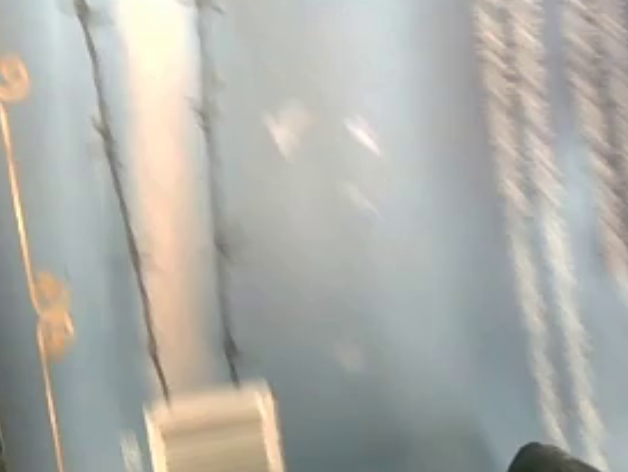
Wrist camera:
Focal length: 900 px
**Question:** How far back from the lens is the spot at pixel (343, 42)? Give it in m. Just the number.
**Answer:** 0.152

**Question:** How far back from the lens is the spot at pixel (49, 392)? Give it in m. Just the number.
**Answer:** 0.137

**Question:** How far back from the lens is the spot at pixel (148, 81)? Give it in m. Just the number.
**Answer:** 0.144

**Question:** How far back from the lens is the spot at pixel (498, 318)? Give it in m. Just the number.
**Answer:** 0.152

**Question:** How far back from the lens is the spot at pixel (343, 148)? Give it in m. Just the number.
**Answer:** 0.149

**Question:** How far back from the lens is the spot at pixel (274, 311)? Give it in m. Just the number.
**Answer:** 0.144

